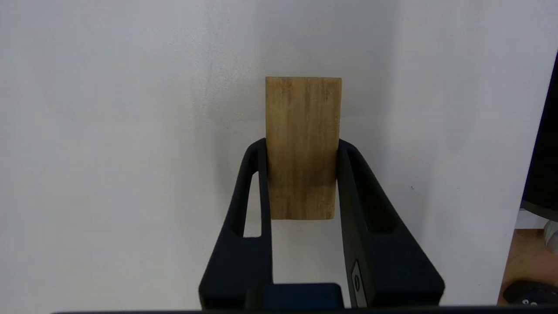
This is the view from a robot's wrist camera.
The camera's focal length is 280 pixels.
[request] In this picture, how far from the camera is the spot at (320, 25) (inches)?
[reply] ~4.8 in
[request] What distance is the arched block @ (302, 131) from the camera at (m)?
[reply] ~0.109 m
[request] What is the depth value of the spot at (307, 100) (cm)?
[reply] ~10.5 cm
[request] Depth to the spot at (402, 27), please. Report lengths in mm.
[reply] ~125 mm
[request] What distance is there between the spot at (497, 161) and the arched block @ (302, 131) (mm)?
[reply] ~113 mm
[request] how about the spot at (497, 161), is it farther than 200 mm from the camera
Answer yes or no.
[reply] no
